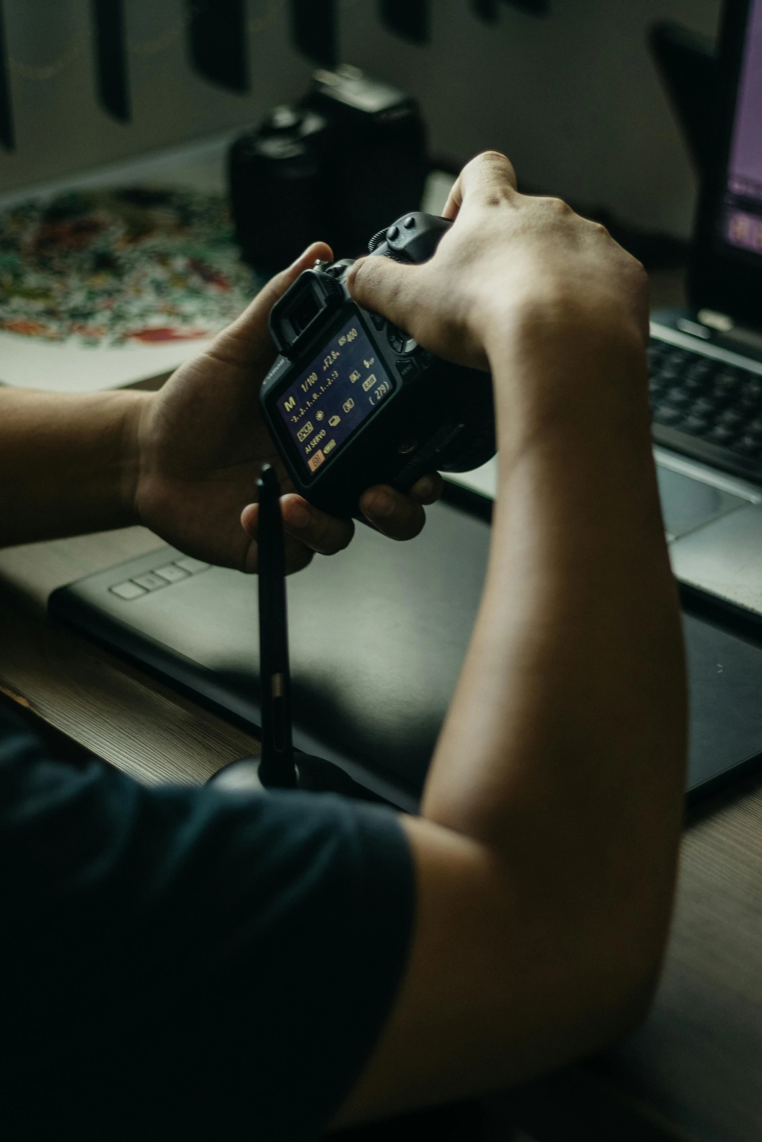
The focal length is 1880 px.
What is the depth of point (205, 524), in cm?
95.2
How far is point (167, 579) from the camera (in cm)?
95.2
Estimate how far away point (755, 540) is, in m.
0.966
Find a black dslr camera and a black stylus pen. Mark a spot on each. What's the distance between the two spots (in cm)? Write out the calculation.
Black dslr camera: at (367, 386), depth ≈ 82.8 cm
Black stylus pen: at (273, 641), depth ≈ 76.0 cm
Offset in the image plane ≈ 11.6 cm
Depth offset = 82.8 − 76.0 = 6.8 cm
Distance = √(offset in the image plane² + depth offset²) = √(11.6² + 6.8²) = 13.4 cm
